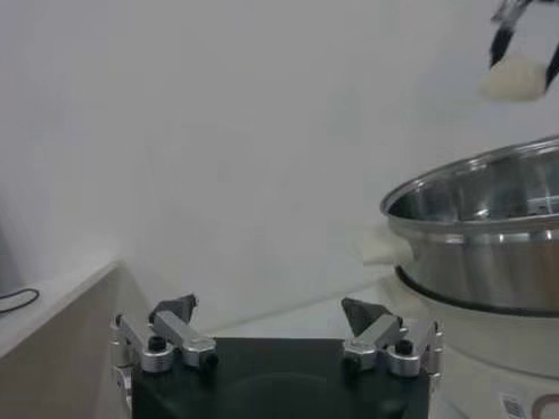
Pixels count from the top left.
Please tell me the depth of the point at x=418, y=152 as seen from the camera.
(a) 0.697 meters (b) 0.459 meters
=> a
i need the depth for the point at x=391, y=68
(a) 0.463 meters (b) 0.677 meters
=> b
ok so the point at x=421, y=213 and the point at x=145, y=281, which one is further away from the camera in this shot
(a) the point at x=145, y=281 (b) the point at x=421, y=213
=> a
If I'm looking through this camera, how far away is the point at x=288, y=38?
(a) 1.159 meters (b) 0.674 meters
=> b
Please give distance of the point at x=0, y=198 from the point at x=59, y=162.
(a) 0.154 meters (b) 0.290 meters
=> a
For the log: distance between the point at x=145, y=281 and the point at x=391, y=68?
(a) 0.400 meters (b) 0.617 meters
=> b
